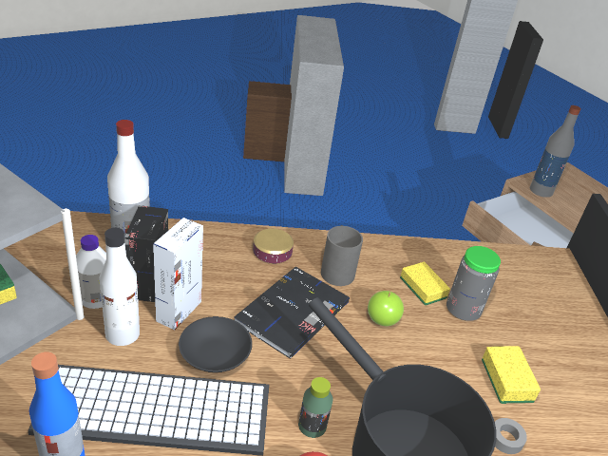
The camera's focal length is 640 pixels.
<question>depth of the sponge at <510, 374>
In metres, please. A rough figure will do. Just the number.</question>
<answer>1.1</answer>
<question>depth of the spot at <108, 298>
In metres, please. A rough figure will do. Just the number.</question>
<answer>1.1</answer>
<question>depth of the keyboard at <168, 409>
In metres, please. A rough figure will do. Just the number.</question>
<answer>1.0</answer>
<question>depth of the spot at <323, 222>
In metres, please. A rough figure will do. Just the number.</question>
<answer>2.8</answer>
<question>depth of the box at <178, 273>
In metres, please. A rough figure will do. Just the number.</question>
<answer>1.1</answer>
